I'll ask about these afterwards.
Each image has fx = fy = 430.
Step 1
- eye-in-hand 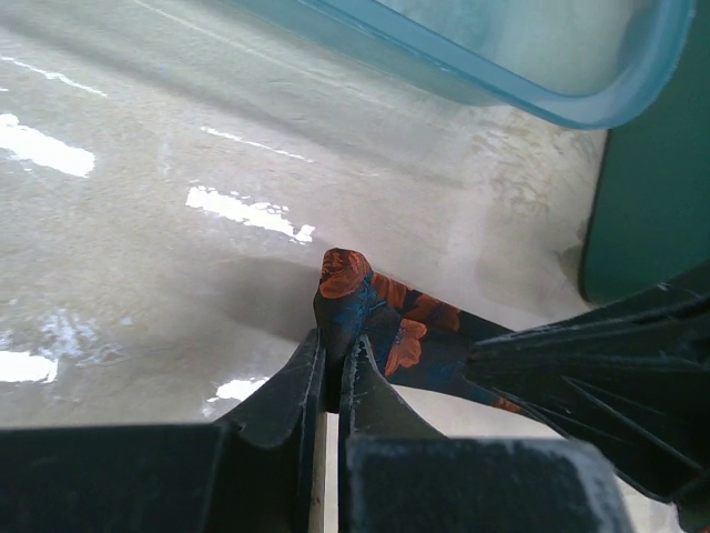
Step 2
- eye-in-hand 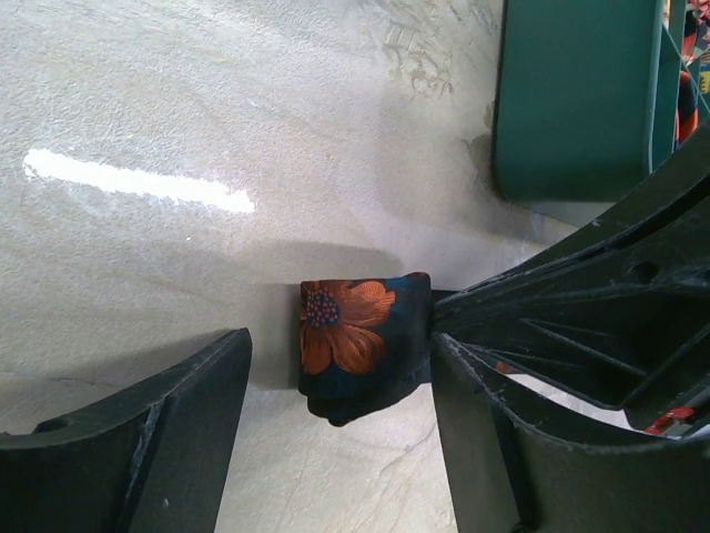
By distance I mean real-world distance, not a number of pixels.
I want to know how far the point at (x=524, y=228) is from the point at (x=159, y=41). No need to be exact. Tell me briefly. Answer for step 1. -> Close to 8 inches.
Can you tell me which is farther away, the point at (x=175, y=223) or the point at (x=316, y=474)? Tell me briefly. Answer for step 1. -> the point at (x=175, y=223)
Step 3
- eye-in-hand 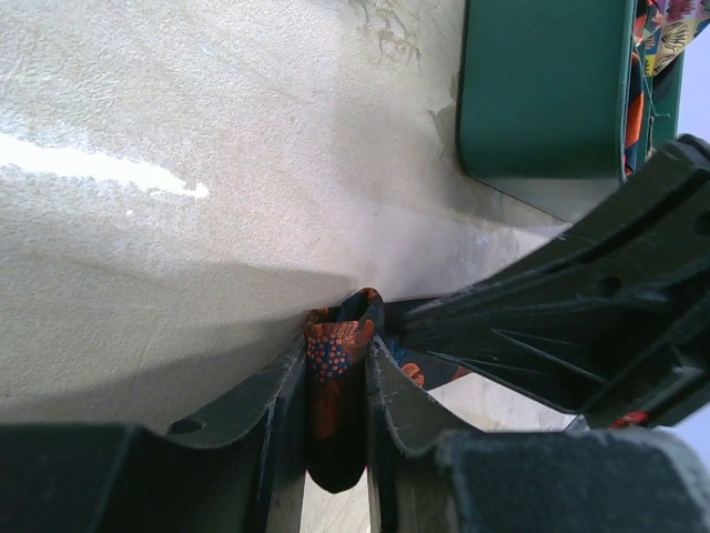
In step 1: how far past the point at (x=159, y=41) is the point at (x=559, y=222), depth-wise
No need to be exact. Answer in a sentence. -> I'd say 5 inches.
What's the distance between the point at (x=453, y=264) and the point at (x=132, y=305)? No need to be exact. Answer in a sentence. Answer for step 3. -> My estimate is 7 inches.
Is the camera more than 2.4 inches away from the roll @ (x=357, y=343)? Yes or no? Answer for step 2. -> Yes.
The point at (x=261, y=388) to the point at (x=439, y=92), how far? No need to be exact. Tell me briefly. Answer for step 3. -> About 8 inches.
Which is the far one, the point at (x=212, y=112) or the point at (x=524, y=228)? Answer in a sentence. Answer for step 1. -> I think the point at (x=524, y=228).
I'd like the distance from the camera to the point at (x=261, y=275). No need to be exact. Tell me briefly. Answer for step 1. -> Around 7 inches.
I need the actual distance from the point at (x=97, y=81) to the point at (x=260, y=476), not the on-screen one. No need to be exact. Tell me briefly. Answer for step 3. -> ~4 inches
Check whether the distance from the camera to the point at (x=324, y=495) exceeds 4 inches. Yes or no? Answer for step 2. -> Yes.
